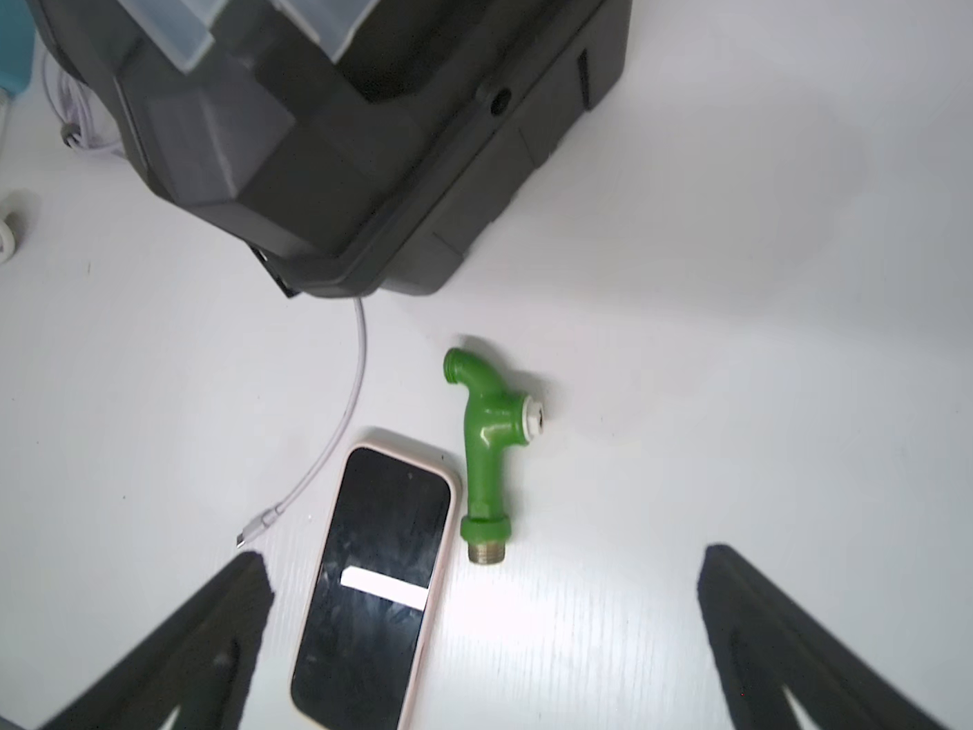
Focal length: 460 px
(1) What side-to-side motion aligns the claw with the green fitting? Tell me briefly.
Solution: 1.0cm to the right or so.
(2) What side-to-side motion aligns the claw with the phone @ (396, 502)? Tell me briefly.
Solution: 5.1cm to the left or so.
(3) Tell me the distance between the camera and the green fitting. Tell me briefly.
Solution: About 24.8cm.
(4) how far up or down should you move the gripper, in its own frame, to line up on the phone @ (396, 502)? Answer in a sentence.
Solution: Shift 12.7cm down.
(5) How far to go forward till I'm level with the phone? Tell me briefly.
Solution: Estimated 13.5cm.
